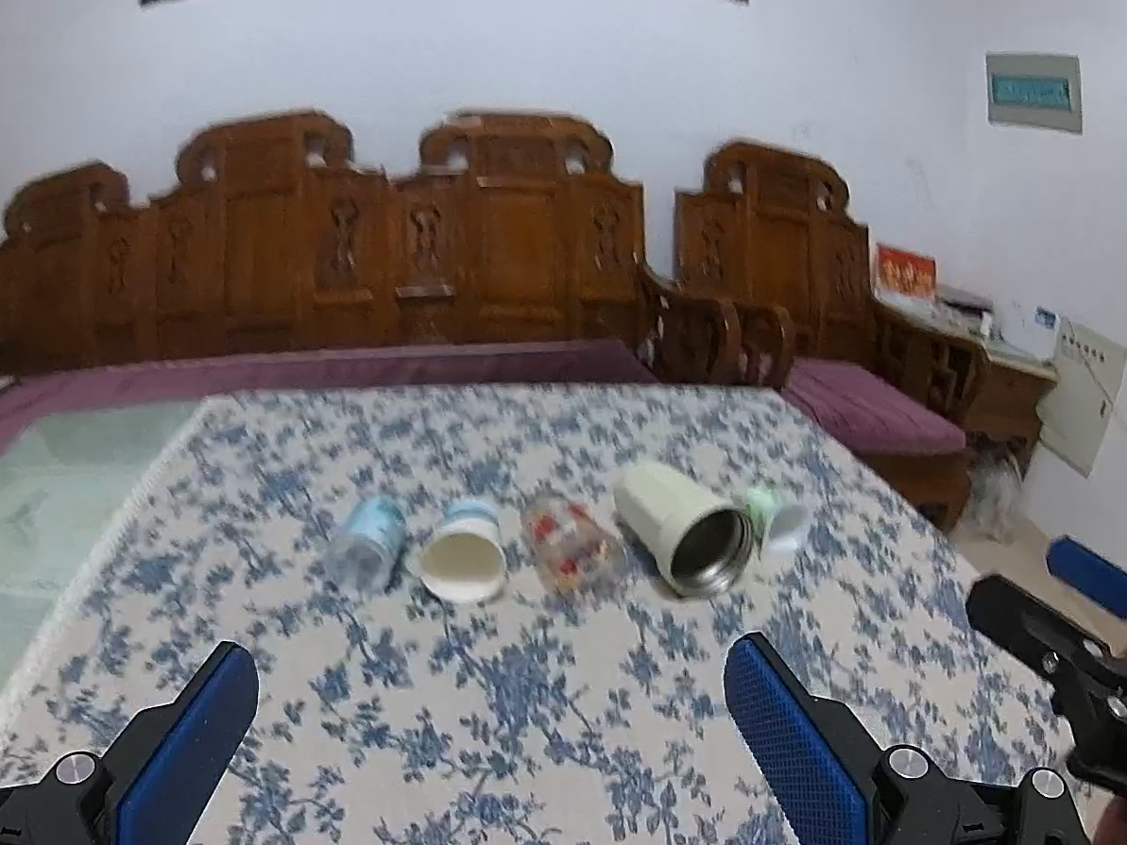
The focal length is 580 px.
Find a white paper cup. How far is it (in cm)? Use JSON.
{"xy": [459, 560], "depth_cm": 47.3}
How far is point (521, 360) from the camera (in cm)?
139.6
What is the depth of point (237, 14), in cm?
113.7
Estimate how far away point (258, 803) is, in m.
0.30
